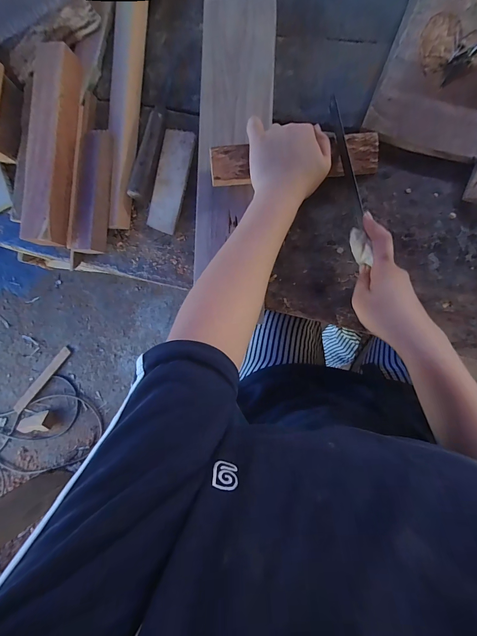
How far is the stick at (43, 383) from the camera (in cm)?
125.3
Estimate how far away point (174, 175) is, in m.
0.45
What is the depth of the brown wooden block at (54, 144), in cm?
46.7
